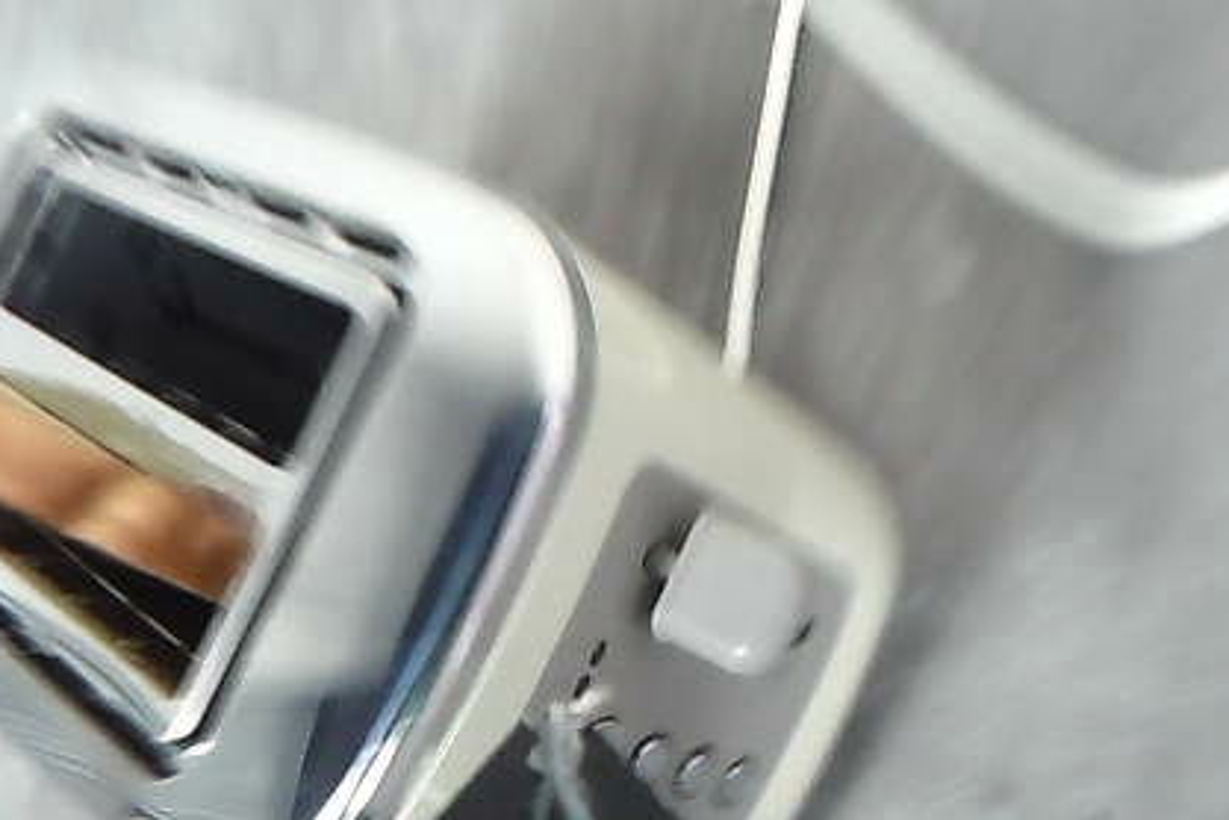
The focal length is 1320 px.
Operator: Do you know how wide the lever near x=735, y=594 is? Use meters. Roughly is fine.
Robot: 0.03 meters.
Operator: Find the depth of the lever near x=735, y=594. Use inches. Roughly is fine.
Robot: 10 inches.
